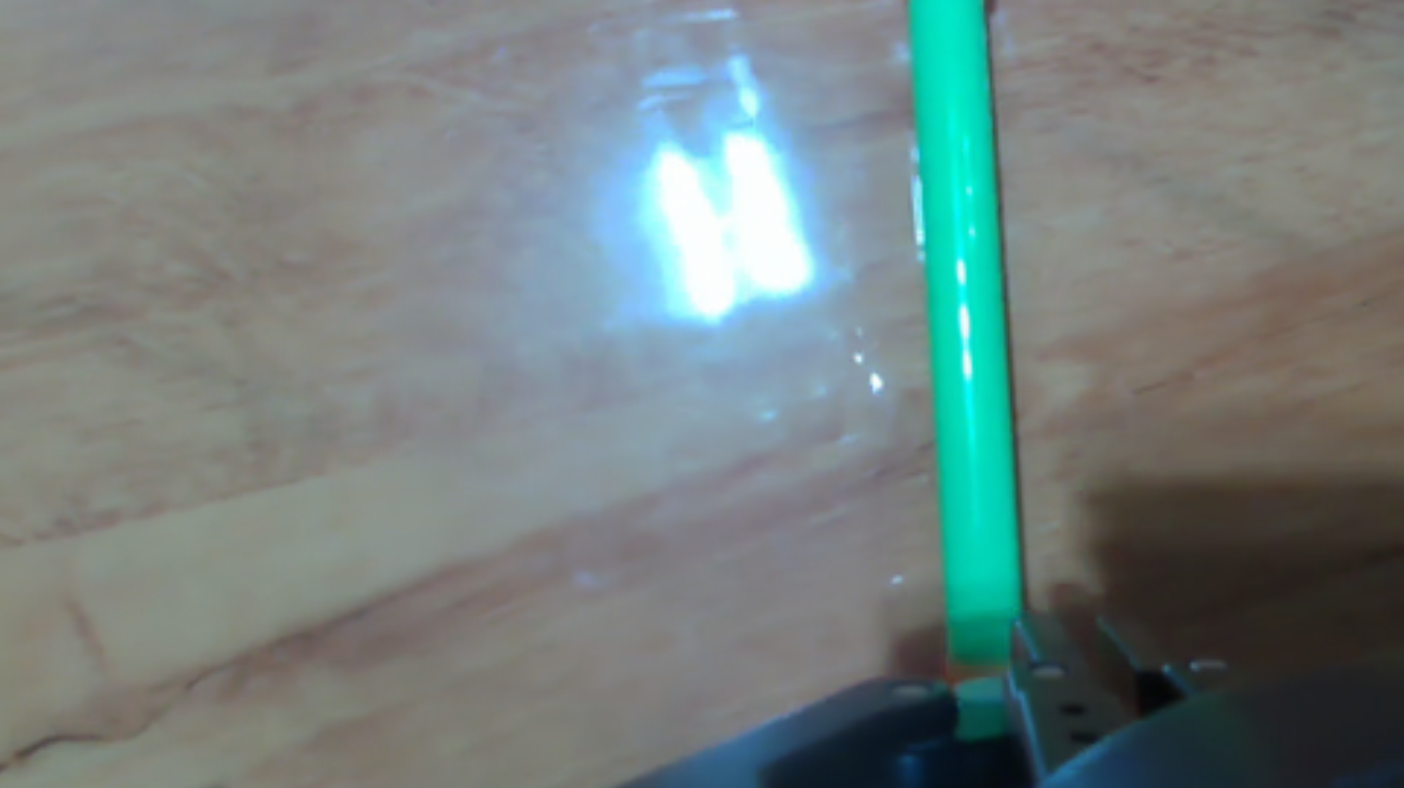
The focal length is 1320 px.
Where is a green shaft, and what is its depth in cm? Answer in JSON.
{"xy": [950, 1], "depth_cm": 32.6}
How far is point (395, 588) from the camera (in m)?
0.355
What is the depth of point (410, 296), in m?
0.354
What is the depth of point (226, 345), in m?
0.355
